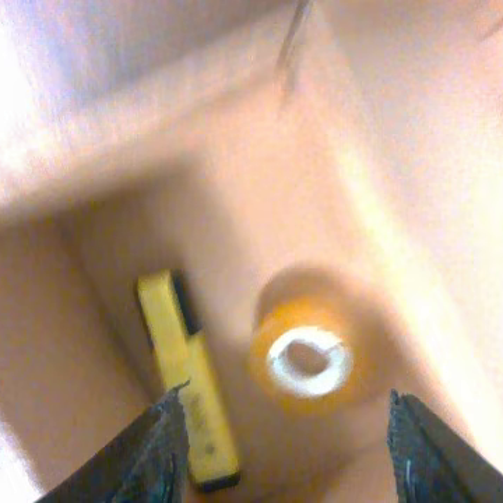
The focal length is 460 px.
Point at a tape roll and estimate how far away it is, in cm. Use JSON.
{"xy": [309, 323], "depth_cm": 23.4}
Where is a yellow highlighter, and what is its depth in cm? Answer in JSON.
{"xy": [172, 323], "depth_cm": 23.5}
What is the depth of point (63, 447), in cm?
17.0
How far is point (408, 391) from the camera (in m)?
0.250
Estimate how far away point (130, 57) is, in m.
0.227
